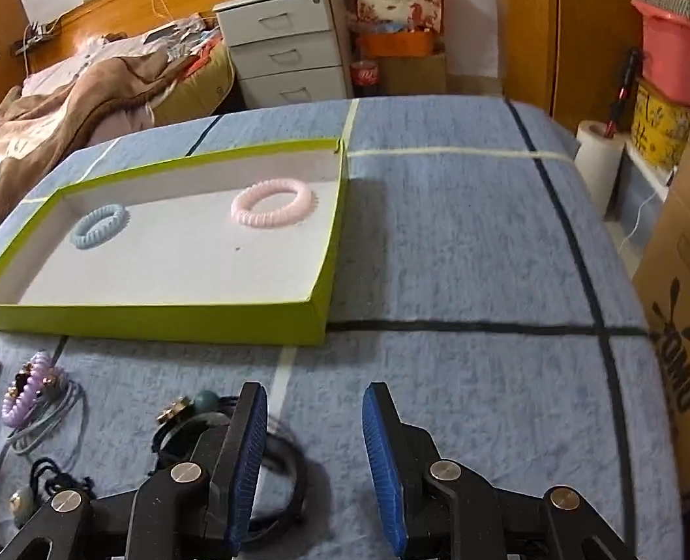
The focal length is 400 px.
What's the distance between pixel (190, 258) and pixel (466, 191), in inches? Roughly is fine.
Pixel (466, 191) lies at a distance from pixel (190, 258) of about 7 inches.

For this image, determine the depth of the green-rimmed box at (156, 322). In inches, please. Roughly is fine.
The scene depth at the green-rimmed box at (156, 322) is 7 inches.

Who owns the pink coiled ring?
I can't tell from the photo who owns it.

Give the depth of pixel (190, 258) relative to the camera. In inches, please. Roughly is fine.
Looking through the camera, pixel (190, 258) is about 10 inches away.

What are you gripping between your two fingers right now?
Nothing, they're open and empty.

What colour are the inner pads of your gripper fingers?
The inner pads of my gripper fingers are blue.

Compute the depth of pixel (399, 47) in camera coordinates. In inches, please. Roughly is fine.
Measured from the camera, pixel (399, 47) is 53 inches away.

